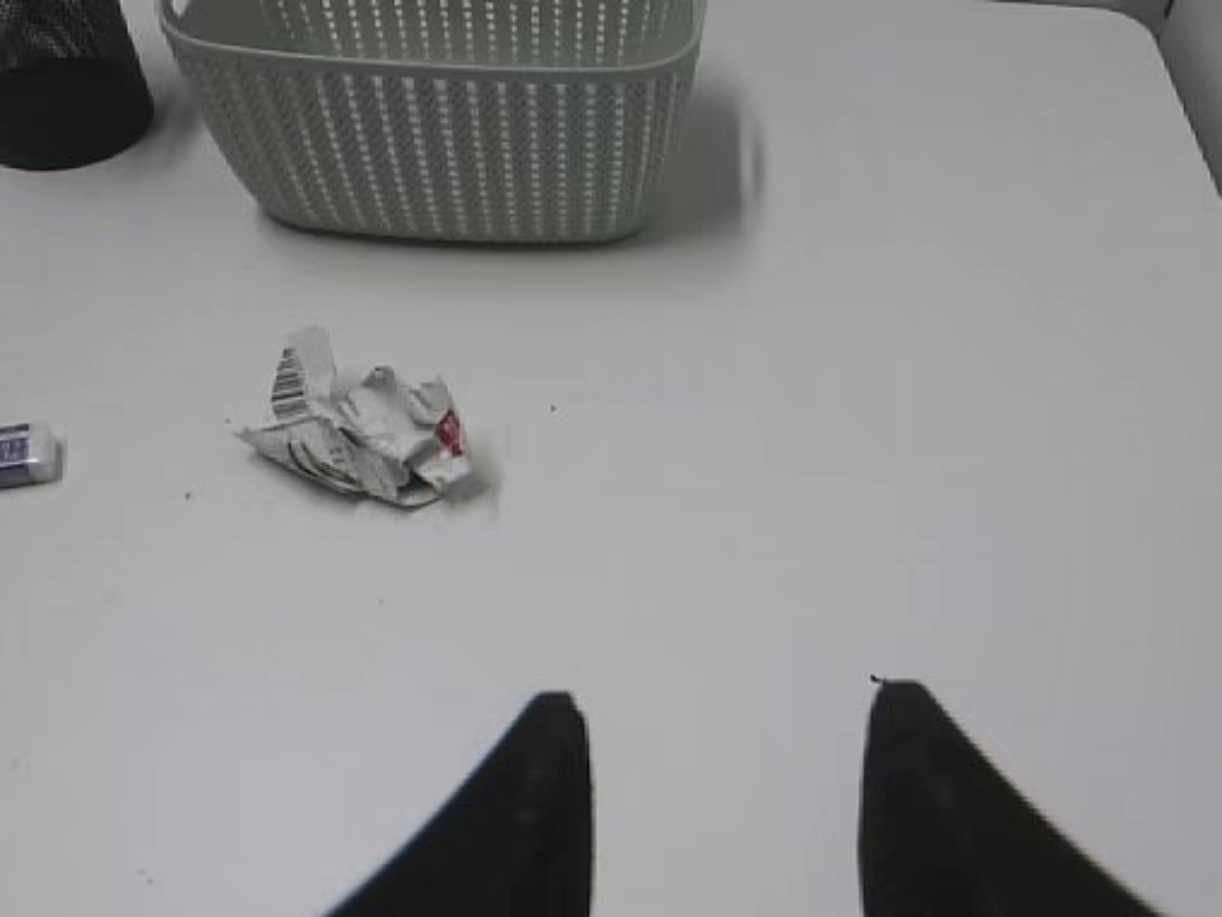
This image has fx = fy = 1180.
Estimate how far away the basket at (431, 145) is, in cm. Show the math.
Actual span ≈ 18.3 cm
Edge pixels: (208, 122), (681, 122)
Apparent span = 681 - 208 = 473 px
Distance from the camera = focal length × actual span / apparent span = 1180 × 18.3 / 473 = 45.7 cm
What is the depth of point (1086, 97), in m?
0.61
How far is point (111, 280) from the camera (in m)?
0.48
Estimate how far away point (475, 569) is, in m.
0.40
